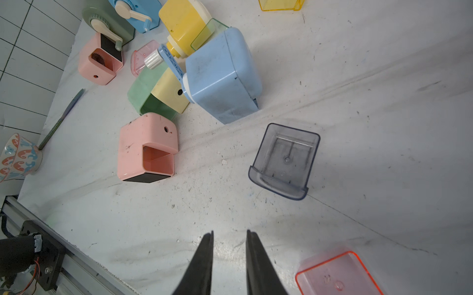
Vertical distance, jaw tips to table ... 9 cm
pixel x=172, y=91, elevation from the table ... 4 cm
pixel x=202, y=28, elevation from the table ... 3 cm
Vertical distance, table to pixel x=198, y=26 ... 3 cm
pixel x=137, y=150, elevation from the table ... 5 cm
